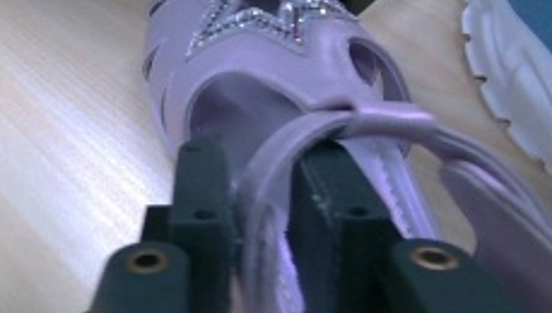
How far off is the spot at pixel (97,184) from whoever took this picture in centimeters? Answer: 16.4 centimeters
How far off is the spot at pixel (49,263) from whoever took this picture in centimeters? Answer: 14.8 centimeters
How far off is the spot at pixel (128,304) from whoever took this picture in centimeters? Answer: 6.0 centimeters
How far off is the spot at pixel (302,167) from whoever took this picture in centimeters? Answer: 9.1 centimeters
